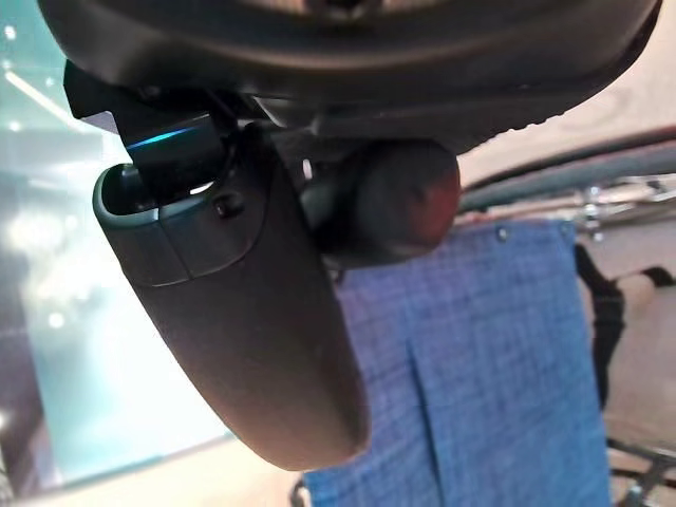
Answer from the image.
quick q: the spot at pixel column 294, row 376 under 8 cm from the cam? Yes.
So how far is the spot at pixel column 482, row 303 from the spot at pixel column 294, row 376? Round it. Just about 28 cm.
Give me the direct distance from the spot at pixel column 402, row 158 to the spot at pixel column 564, row 176. Round it. roughly 29 cm
Range to the spot at pixel column 402, row 158? Round it. Roughly 7 cm from the viewpoint.
